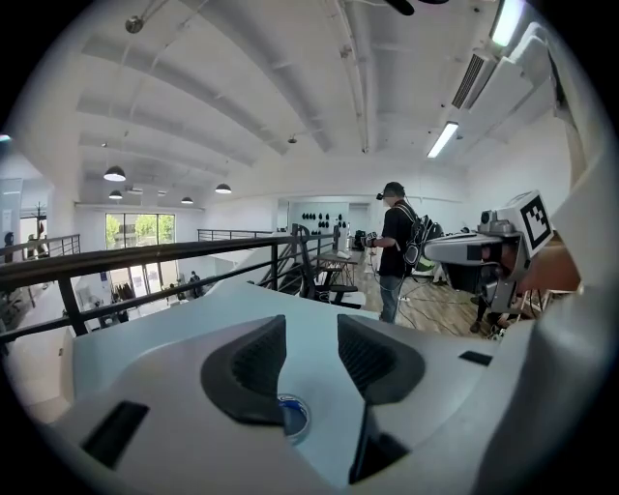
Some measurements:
For this image, determine the depth of the spot at pixel x=199, y=146. [feet] No need to be exact. -> About 10 ft.
Of the two, the spot at pixel x=418, y=139 and the spot at pixel x=419, y=188, which is closest to the camera? -> The spot at pixel x=418, y=139.
What's the z-distance of the spot at pixel x=343, y=121 from the camera? [feet] No need to be exact. -> About 9 ft.
camera to the spot at pixel x=311, y=219 distance pls
[feet] No need to be exact. -> About 20 ft.
Of the spot at pixel x=205, y=166 and the spot at pixel x=241, y=131, which one is farther from the camera? -> The spot at pixel x=205, y=166.
